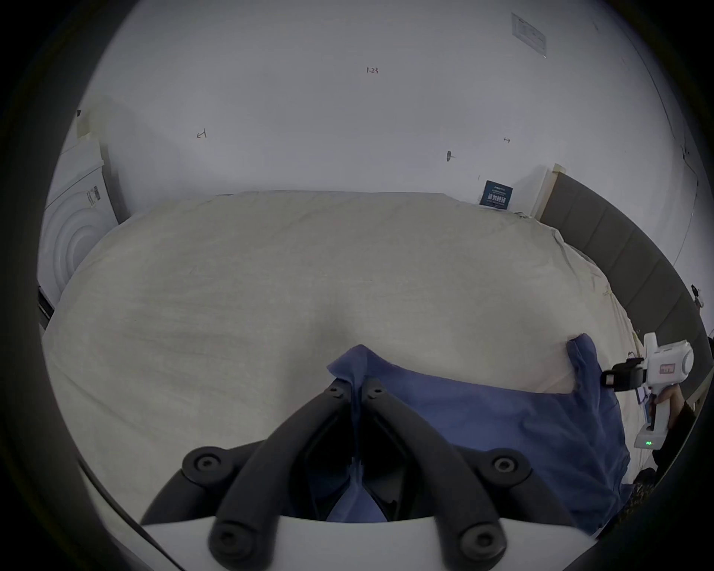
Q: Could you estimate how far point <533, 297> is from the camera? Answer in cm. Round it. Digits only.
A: 36
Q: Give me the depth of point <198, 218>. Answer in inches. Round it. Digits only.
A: 20
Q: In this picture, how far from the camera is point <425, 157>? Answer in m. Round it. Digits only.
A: 0.69
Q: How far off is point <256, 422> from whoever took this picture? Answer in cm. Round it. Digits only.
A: 18
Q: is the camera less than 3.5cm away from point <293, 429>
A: No.
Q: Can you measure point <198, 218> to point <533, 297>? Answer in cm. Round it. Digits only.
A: 91
